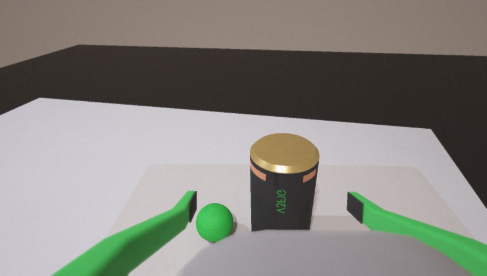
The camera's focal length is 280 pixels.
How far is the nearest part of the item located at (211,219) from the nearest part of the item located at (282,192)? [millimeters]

21

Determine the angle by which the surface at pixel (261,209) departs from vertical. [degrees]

0

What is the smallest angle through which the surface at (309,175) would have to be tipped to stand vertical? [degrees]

0

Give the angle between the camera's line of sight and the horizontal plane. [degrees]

30

